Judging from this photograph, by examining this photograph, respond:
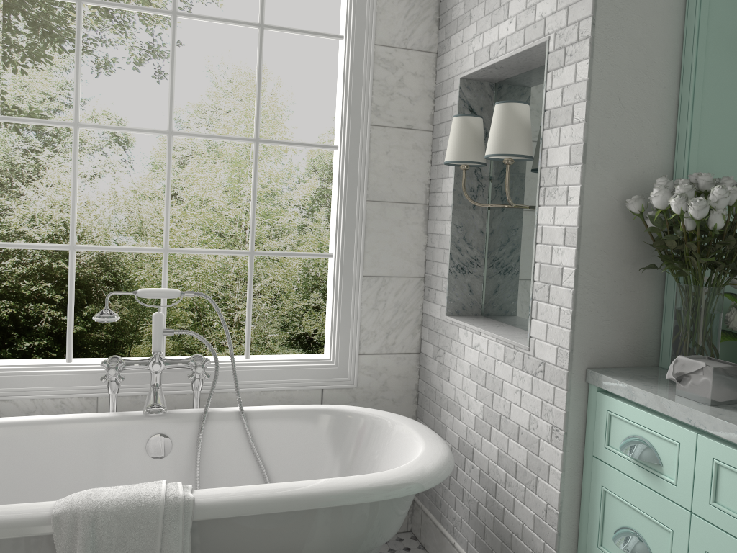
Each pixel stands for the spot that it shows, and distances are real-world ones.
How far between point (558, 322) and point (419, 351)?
1.19m

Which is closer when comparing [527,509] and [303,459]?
[527,509]

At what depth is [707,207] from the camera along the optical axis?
1.76 metres

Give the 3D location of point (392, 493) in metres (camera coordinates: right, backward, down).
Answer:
(0.08, -2.03, 0.78)

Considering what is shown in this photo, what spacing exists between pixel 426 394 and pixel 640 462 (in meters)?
1.38

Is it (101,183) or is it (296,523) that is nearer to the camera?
(296,523)

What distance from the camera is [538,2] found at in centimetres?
231

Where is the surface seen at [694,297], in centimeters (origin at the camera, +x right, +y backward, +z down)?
(96, -188, 14)

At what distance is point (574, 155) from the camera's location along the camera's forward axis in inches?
81.7

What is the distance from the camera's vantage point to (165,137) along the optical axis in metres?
7.61

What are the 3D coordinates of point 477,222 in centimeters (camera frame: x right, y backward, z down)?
(51, -297, -13)

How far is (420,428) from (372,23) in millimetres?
1869

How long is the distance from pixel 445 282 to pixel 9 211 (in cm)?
607

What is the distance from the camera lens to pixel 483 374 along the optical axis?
2602 mm

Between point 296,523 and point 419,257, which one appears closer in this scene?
point 296,523

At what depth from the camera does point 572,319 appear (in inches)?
81.2

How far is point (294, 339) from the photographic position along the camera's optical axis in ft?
27.1

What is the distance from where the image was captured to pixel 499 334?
99.2 inches

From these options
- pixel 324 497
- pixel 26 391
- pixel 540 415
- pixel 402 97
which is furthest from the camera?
pixel 402 97

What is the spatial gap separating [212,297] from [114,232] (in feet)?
4.51

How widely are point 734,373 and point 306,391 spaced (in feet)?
6.16

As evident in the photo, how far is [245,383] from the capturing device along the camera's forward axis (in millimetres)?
2956

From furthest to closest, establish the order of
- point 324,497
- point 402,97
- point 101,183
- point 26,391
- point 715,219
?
1. point 101,183
2. point 402,97
3. point 26,391
4. point 324,497
5. point 715,219
